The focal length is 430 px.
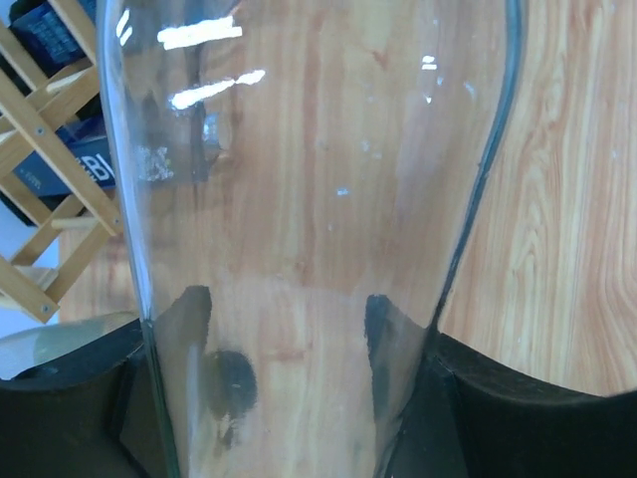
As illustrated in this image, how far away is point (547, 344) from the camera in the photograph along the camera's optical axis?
0.306 m

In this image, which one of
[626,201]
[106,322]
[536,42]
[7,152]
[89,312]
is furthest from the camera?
[89,312]

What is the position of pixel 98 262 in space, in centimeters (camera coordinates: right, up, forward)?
(-30.2, -3.2, 56.8)

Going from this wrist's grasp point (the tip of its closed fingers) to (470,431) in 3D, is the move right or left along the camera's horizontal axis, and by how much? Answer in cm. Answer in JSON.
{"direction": "right", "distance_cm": 3.3}

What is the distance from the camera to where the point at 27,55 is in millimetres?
447

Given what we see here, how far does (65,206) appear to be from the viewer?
47.2 cm

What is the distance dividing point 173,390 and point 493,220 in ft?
0.919

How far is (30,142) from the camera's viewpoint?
0.345m

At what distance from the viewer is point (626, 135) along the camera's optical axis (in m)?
0.282

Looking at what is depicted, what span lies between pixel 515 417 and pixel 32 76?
56.1 centimetres

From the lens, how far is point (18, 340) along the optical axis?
397 mm

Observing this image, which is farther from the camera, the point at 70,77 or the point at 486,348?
the point at 70,77

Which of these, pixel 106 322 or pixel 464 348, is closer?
pixel 464 348

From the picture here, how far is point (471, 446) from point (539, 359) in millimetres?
283

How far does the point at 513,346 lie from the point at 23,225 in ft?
2.107

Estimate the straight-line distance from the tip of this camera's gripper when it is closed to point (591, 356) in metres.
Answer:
0.246

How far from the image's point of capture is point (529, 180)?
0.309 metres

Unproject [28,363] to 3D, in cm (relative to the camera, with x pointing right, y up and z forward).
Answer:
(-27.6, -11.9, 38.7)

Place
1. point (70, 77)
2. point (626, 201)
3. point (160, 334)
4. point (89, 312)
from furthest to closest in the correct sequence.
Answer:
point (89, 312)
point (70, 77)
point (626, 201)
point (160, 334)

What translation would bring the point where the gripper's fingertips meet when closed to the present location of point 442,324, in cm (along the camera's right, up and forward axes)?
(10.7, -4.6, 19.2)

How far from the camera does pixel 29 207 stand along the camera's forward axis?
44.8 cm

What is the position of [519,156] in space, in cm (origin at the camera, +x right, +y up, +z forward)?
(14.1, 5.8, 31.2)

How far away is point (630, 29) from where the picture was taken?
0.280 metres

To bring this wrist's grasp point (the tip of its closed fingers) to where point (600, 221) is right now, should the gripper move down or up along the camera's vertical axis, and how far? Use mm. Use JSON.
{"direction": "up", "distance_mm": 31}

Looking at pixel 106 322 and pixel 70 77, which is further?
pixel 106 322

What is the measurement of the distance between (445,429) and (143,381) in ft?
0.179

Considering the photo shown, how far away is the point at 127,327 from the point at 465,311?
0.925ft
